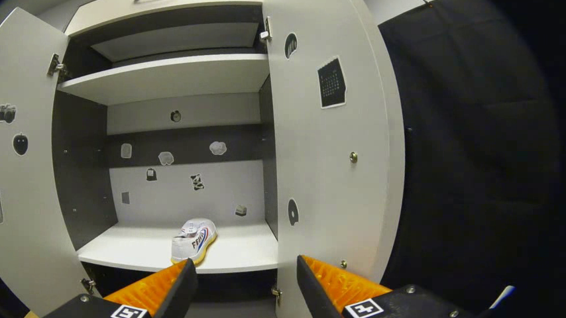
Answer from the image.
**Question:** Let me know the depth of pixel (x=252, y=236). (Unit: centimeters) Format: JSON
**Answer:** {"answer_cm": 49.9}

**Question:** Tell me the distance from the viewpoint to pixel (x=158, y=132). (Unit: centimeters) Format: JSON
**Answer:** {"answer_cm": 53.8}

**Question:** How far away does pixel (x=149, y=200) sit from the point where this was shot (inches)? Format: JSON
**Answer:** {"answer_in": 21.1}

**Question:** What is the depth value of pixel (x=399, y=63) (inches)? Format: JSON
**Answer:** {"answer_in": 32.3}

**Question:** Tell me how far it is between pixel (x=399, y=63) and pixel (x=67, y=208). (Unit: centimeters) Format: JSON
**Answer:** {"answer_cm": 136.6}

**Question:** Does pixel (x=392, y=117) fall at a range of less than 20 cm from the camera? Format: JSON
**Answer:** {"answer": true}

